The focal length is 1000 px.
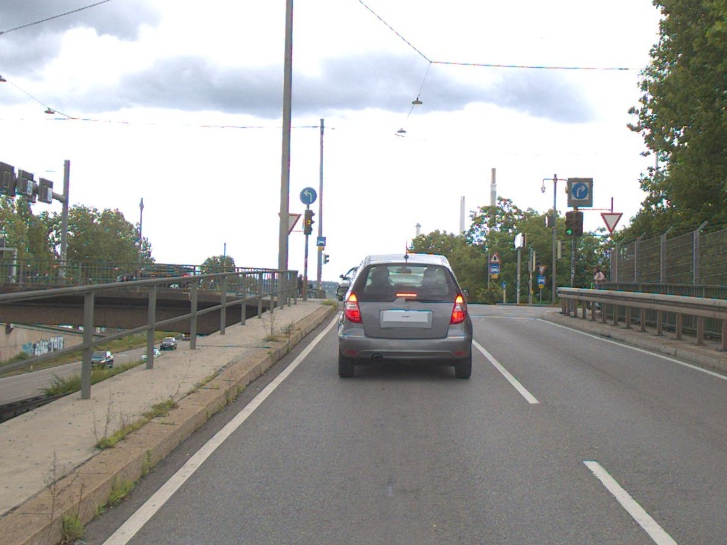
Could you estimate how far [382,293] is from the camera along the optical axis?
491 inches

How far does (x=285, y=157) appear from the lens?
3187 cm

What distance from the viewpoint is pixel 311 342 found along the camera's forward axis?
1802 cm

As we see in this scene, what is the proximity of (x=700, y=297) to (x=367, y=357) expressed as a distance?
973 cm

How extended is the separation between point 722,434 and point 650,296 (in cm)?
1205

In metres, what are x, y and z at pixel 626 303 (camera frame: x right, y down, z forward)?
(6.04, 0.69, 22.56)

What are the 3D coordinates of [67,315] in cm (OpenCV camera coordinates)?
(-1111, 155, 3852)

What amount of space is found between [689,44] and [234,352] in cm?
1595

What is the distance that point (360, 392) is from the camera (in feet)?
37.6

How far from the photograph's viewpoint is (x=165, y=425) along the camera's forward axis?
8.10m

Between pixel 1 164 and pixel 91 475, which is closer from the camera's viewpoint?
pixel 91 475

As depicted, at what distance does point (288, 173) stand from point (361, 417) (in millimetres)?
22827

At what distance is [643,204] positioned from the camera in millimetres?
30346

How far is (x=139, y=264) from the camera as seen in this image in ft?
122

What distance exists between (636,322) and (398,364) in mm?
13703

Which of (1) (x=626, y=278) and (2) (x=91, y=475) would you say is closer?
(2) (x=91, y=475)

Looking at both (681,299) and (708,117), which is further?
(708,117)

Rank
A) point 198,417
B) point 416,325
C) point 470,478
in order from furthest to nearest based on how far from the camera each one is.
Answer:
point 416,325
point 198,417
point 470,478

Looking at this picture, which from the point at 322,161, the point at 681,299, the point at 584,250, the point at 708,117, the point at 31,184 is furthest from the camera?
the point at 584,250

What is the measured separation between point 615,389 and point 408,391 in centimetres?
251

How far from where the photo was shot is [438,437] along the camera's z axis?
847 cm

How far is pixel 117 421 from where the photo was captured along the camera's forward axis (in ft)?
26.9

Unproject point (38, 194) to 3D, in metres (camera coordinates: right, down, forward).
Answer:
(-18.00, -4.13, 56.76)
